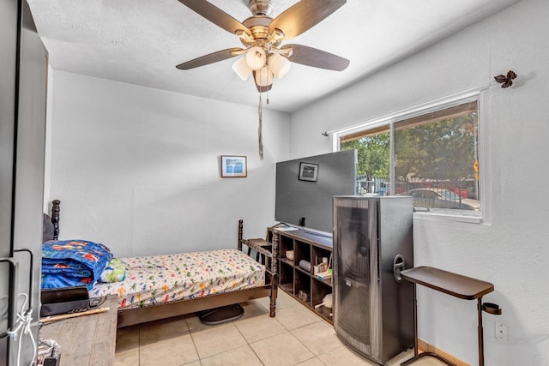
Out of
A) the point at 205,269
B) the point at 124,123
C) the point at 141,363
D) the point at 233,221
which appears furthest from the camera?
the point at 233,221

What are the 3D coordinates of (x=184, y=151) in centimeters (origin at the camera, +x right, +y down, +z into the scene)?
(-118, -42, 344)

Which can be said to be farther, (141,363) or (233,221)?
(233,221)

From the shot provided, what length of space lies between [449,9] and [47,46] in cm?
320

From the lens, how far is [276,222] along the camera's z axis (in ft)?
13.3

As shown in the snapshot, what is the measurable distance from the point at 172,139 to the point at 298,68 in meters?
1.81

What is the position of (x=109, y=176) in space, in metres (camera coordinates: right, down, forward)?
(-1.91, -0.08, 3.03)

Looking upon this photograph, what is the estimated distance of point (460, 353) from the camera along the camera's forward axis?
76.5 inches

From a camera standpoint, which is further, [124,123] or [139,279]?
[124,123]

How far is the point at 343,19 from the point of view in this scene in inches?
73.8

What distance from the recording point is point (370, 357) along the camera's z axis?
78.7 inches

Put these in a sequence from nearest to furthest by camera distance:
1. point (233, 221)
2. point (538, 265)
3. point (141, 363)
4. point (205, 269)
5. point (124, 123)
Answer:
point (538, 265)
point (141, 363)
point (205, 269)
point (124, 123)
point (233, 221)

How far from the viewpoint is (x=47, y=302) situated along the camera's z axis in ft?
5.31

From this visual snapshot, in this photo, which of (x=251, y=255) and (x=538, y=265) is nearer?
(x=538, y=265)

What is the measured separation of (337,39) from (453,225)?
1720mm

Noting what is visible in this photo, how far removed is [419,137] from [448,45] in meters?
0.74

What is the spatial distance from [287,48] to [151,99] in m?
2.27

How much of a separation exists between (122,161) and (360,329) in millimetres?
3038

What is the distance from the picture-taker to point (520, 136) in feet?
5.51

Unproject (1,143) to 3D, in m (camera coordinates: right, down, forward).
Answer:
(-0.57, -0.08, 0.55)

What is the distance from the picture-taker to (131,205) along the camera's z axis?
312 cm

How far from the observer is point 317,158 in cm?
308

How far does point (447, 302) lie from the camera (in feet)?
6.60
